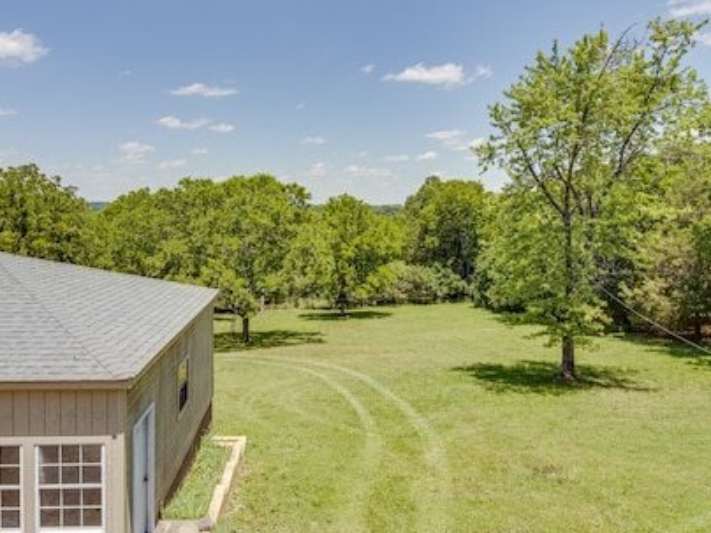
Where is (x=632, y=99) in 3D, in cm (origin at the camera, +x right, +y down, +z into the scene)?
(976, -596, 2083)

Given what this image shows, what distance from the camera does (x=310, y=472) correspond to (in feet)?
44.1

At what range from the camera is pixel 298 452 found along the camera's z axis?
1474 cm

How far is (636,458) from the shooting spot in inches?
574

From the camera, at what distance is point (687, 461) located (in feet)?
47.2

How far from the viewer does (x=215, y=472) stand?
1261 cm

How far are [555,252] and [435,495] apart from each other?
38.4 ft

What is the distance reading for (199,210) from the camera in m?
34.0

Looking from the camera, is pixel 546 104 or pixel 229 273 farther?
pixel 229 273

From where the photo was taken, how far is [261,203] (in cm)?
3128

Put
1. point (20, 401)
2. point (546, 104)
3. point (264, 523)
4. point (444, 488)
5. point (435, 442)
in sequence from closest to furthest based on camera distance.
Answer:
point (20, 401)
point (264, 523)
point (444, 488)
point (435, 442)
point (546, 104)

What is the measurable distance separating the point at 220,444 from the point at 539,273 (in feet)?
42.7

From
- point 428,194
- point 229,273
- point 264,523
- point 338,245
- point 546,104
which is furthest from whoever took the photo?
point 428,194

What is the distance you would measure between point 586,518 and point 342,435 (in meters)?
6.82

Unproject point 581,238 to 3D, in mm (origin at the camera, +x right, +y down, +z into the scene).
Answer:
(7914, -1037, 20897)

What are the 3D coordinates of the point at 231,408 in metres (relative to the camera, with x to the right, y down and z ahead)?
(-4.10, 4.65, 18.77)

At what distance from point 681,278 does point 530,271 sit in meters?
14.2

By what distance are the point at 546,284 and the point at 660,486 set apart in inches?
356

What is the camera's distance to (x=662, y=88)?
2151 centimetres

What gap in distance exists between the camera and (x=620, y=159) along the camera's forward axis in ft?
71.6

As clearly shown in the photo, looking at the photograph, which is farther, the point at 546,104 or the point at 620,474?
the point at 546,104

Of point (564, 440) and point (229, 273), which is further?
point (229, 273)

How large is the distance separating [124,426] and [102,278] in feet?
23.3
